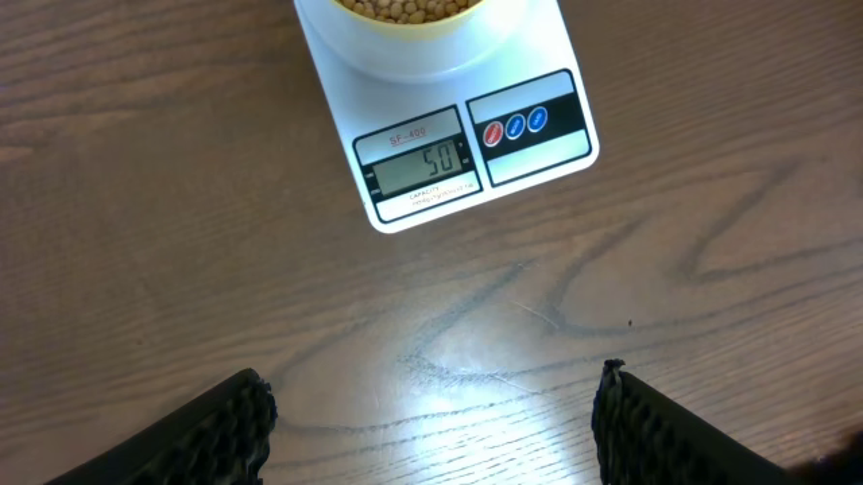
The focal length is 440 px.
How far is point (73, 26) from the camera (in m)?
0.28
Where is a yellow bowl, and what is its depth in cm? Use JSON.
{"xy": [411, 33], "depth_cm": 21.0}
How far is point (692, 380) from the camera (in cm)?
29.4
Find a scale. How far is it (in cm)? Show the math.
Position in the image: (460, 139)
Endpoints: (335, 120), (569, 42)
Size in the image = sqrt((569 - 335)^2 + (120 - 42)^2) = 247 px
Real size ≈ 15.0 cm
Distance = focal length * real size / size in the image = 440 * 15.0 / 247 = 26.7 cm
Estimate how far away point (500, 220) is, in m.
0.29
